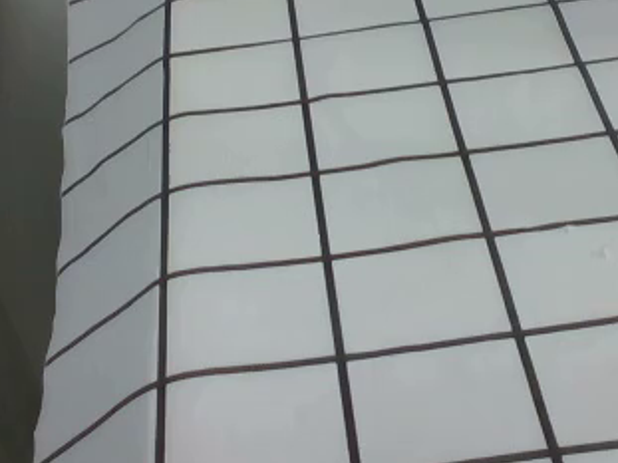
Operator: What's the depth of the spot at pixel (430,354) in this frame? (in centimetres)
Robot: It's about 33.1 centimetres away.
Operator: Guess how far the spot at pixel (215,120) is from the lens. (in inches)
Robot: Looks like 16.8 inches.
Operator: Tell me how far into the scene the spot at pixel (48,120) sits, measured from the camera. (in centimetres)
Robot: Roughly 68.2 centimetres from the viewpoint.
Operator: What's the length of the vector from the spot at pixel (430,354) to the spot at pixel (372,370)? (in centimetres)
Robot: The distance is about 1.7 centimetres.
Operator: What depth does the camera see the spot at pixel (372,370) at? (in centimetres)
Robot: 32.9 centimetres from the camera.
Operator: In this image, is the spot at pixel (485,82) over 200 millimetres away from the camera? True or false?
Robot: True
